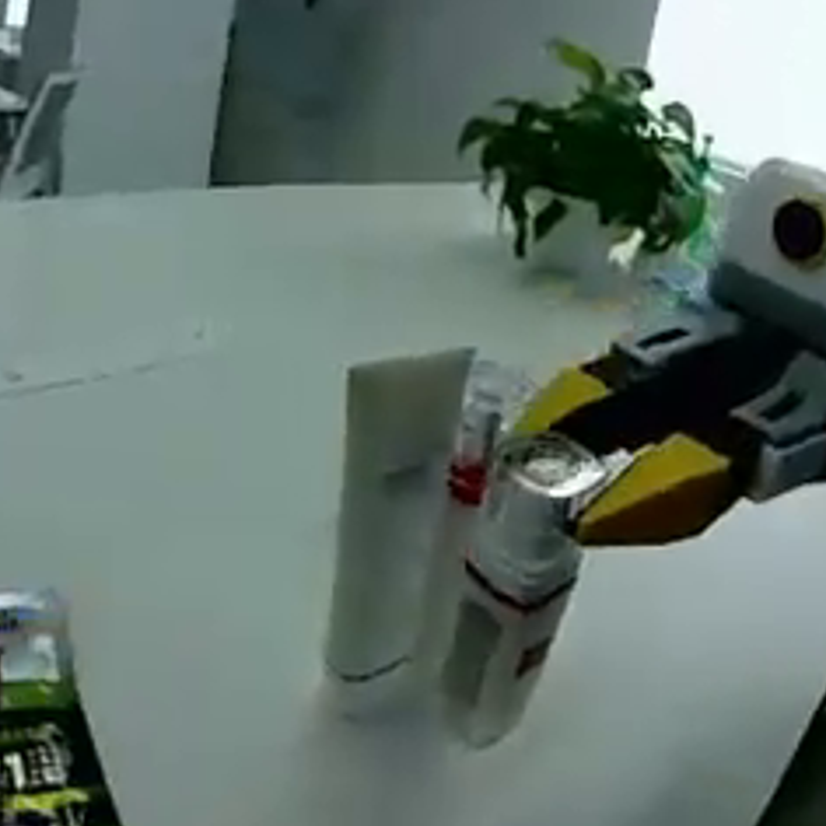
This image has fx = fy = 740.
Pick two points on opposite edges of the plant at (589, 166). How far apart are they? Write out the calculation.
Actual size ≈ 32.9 cm
Endpoints: (524, 98), (666, 247)
Size in the image = √((666 - 524)² + (247 - 98)²) = 206 px
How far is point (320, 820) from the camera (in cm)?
25.6
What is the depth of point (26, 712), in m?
0.260
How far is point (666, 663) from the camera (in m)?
0.383
